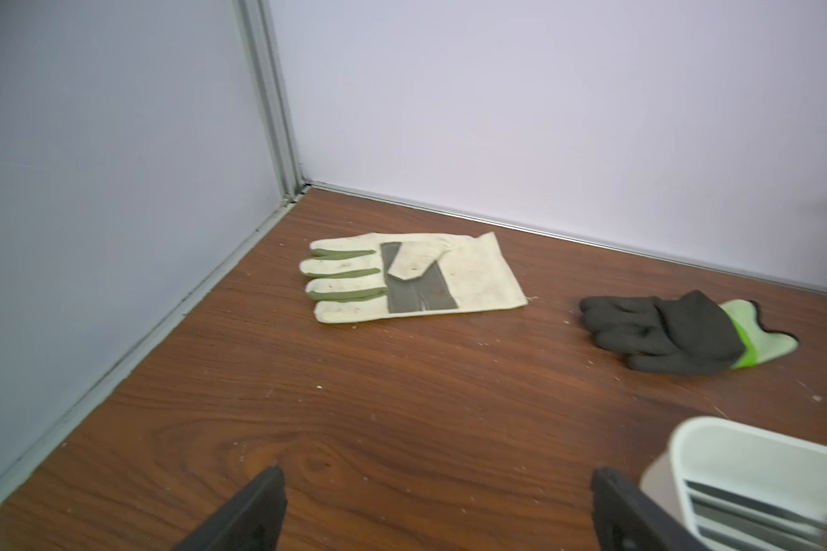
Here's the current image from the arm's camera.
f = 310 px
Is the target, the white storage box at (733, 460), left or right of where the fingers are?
Right

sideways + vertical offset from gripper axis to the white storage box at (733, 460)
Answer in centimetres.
Right: 22.6 centimetres, down: 12.2 centimetres

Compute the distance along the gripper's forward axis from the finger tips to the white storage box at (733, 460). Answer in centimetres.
9.5 centimetres

